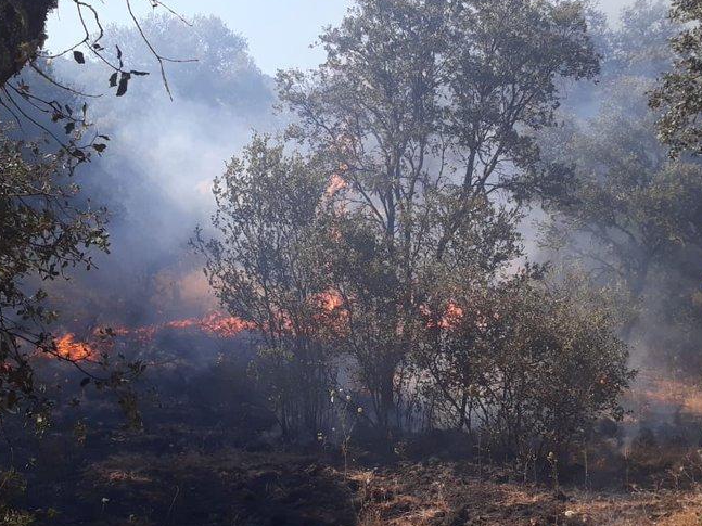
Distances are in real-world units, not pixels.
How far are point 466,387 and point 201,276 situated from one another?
74.2 feet

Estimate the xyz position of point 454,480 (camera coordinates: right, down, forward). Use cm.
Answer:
(193, 409, 1527)

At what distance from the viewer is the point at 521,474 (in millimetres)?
15351

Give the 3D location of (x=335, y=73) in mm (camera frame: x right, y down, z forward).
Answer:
(-524, -6462, 27262)

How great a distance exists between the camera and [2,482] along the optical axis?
19.1 ft

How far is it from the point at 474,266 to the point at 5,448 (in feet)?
37.1

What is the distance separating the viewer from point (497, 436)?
1625 cm

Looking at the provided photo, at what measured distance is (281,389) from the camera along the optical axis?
20.6 meters

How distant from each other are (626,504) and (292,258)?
10437 mm

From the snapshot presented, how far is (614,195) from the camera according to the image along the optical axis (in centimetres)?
3357

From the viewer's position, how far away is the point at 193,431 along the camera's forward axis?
20318mm

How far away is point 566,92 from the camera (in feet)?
215

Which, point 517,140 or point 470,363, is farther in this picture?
point 517,140

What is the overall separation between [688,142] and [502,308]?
16.9 ft

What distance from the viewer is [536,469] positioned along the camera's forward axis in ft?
50.9

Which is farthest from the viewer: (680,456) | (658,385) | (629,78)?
(629,78)

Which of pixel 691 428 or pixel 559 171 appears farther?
pixel 559 171

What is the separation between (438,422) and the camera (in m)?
19.3

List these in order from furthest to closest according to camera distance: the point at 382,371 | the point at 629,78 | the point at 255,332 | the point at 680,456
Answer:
1. the point at 629,78
2. the point at 255,332
3. the point at 382,371
4. the point at 680,456

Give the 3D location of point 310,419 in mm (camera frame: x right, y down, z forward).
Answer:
(-1043, 4021, 20814)

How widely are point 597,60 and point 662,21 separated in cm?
6121

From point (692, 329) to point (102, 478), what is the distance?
2447 cm

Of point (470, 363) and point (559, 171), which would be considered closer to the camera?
point (470, 363)
